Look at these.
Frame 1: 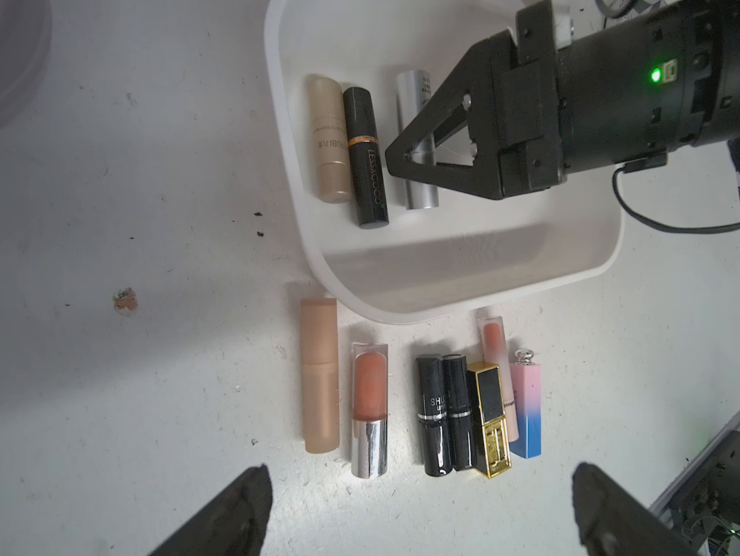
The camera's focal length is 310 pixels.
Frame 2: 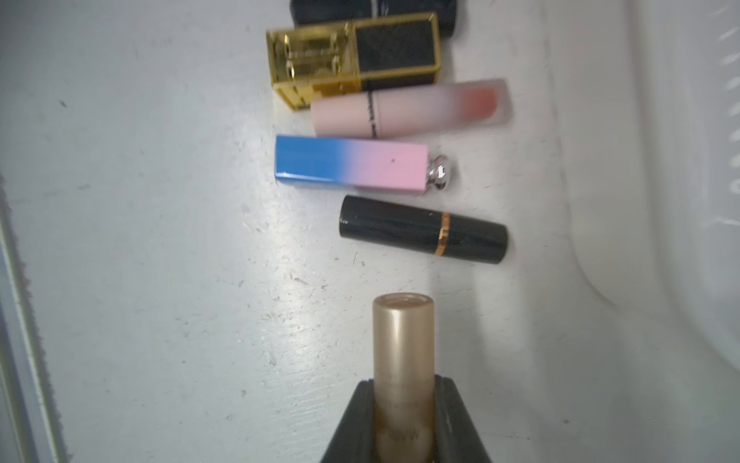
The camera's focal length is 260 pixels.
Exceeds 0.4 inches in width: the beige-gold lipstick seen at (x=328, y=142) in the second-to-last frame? yes
